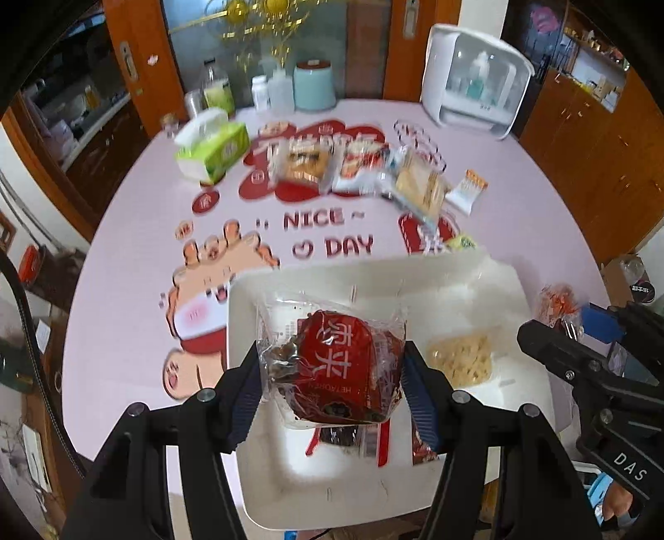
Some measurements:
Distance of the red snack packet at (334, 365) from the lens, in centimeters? 9.0 centimeters
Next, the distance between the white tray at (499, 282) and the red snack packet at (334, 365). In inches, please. 10.8 inches
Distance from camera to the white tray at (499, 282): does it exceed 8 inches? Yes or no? Yes
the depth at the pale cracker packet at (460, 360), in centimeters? 25.5 centimeters
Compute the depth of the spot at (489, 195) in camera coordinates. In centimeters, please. 42.3 centimeters
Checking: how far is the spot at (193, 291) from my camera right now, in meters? 0.328 meters
